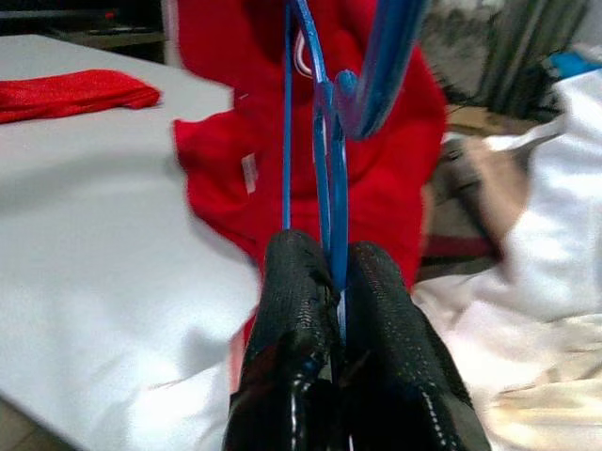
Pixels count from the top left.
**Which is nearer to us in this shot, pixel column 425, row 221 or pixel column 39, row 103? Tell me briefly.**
pixel column 425, row 221

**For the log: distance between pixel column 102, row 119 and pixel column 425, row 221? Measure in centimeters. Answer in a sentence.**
It comes to 50.9 centimetres.

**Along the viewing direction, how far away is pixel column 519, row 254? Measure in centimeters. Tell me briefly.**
Estimated at 22.7 centimetres.

